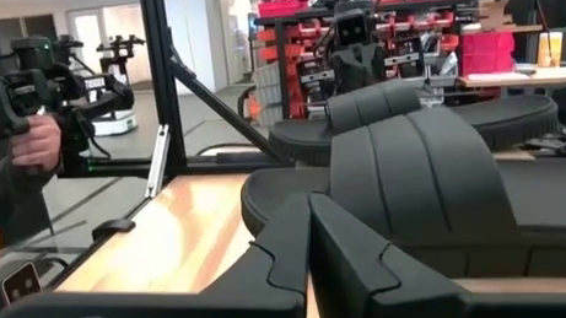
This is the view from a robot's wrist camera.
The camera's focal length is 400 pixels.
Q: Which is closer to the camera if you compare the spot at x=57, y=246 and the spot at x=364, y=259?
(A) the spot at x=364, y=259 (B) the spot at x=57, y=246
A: A
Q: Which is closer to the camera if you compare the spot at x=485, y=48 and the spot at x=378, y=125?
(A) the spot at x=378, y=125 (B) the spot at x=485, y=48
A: A
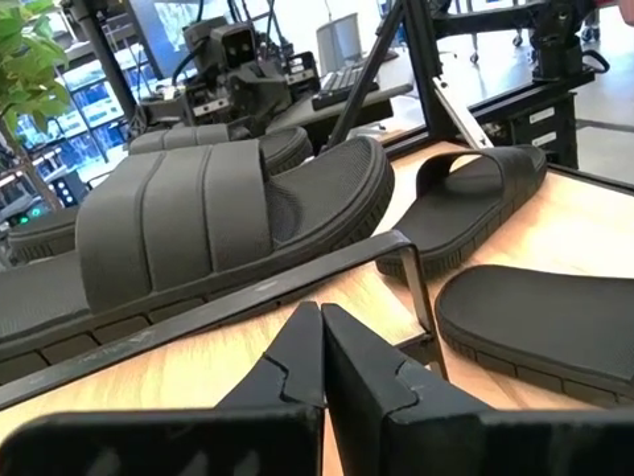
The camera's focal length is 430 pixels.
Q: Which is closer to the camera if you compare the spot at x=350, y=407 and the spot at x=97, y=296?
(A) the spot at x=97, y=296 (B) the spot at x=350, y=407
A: B
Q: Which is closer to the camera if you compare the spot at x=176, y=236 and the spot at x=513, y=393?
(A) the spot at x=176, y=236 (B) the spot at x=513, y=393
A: A
